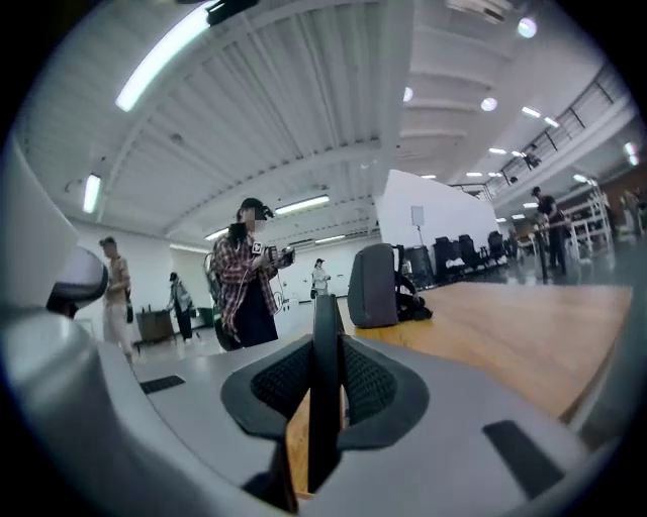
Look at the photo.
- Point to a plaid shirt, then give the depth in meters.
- <232, 274>, 0.84 meters
